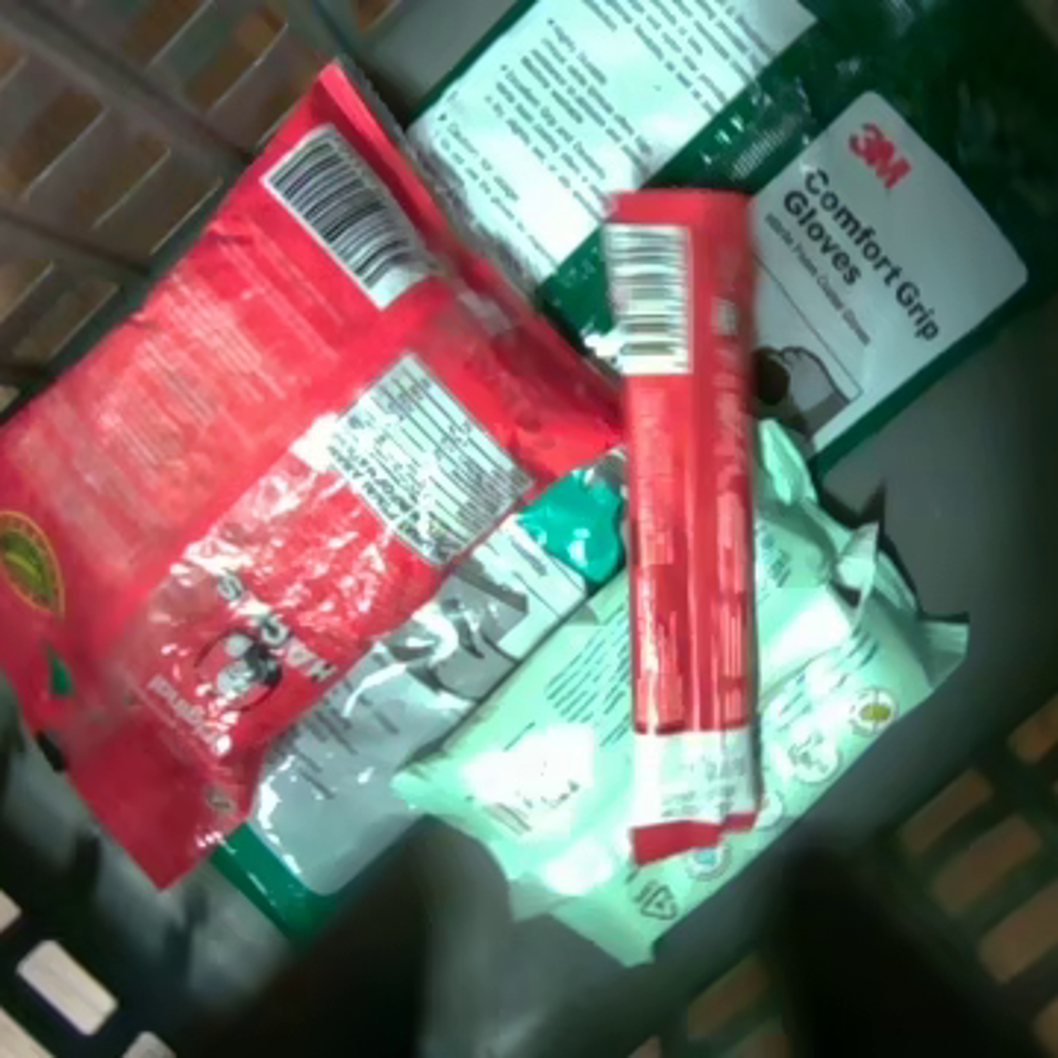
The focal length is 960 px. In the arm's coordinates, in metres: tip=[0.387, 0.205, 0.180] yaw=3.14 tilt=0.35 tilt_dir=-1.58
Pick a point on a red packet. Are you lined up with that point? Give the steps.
Red packet: at (674, 230)
Where the gripper would land: (596, 610)
Gap right in the image ≈ 0.016 m
Gap up in the image ≈ 0.086 m
Image right, in the arm's axes = (cos(yaw), sin(yaw)) = (cos(3.14), sin(3.14)) = (-1.000, 0.002)
Image up, in the arm's axes = (-sin(yaw), cos(yaw)) = (-0.002, -1.000)
Move = gap right * image right + gap up * image up = 0.016 * (-1.000, 0.002) + 0.086 * (-0.002, -1.000) = (-0.016, -0.086) m
Target = tip + move = (0.387, 0.205) + (-0.016, -0.086) = (0.371, 0.119) m
Length of the move = sqrt((-0.016)^2 + (-0.086)^2) = 0.087 m
Lined up (within 0.02 m)? 0.087 >= 0.02, so no
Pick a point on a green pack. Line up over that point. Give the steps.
Green pack: at (930, 157)
Where the gripper would land: (596, 610)
Gap right in the image ≈ 0.079 m
Gap up in the image ≈ 0.109 m
Image right, in the arm's axes = (cos(yaw), sin(yaw)) = (cos(3.14), sin(3.14)) = (-1.000, 0.002)
Image up, in the arm's axes = (-sin(yaw), cos(yaw)) = (-0.002, -1.000)
Move = gap right * image right + gap up * image up = 0.079 * (-1.000, 0.002) + 0.109 * (-0.002, -1.000) = (-0.079, -0.109) m
Target = tip + move = (0.387, 0.205) + (-0.079, -0.109) = (0.308, 0.096) m
Length of the move = sqrt((-0.079)^2 + (-0.109)^2) = 0.135 m
Lined up already (within 0.02 m)? 0.135 >= 0.02, so no
